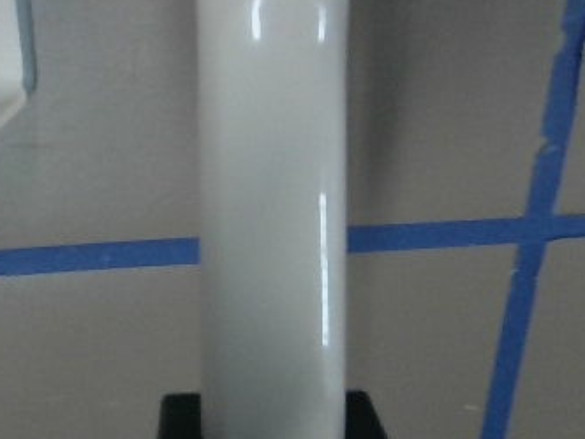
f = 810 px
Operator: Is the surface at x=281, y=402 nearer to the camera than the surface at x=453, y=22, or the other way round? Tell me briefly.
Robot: Pretty sure it's the surface at x=281, y=402.
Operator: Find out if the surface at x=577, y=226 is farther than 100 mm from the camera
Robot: yes
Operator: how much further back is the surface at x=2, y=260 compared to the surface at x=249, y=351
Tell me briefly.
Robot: I'd say 102 mm.
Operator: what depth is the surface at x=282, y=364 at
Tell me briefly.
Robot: Maybe 139 mm.
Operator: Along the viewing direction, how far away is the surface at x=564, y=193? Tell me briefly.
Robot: The depth is 266 mm.
